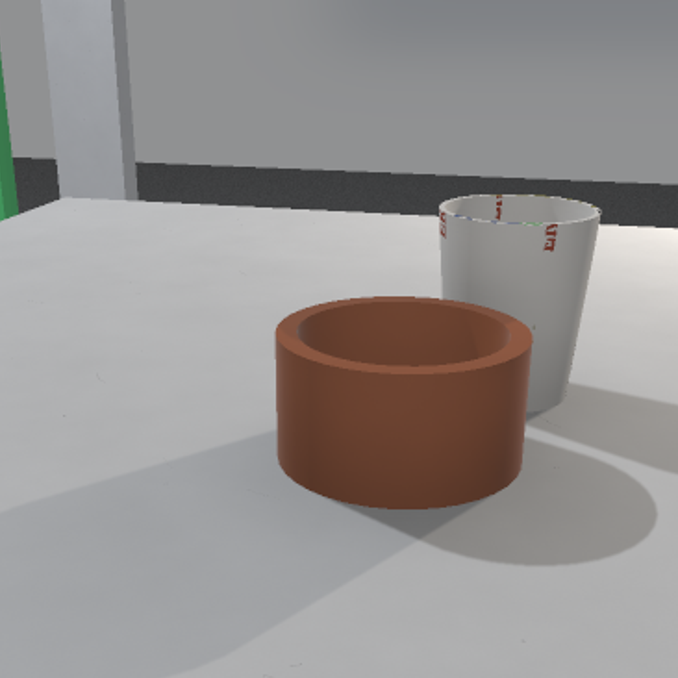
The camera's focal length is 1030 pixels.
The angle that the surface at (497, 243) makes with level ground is 86°.
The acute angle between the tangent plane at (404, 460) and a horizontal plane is 90°.
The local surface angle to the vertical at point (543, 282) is 5°.
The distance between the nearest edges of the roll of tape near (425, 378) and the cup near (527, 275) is 0.008m.
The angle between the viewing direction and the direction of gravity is 72°.
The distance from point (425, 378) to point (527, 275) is 0.094m.
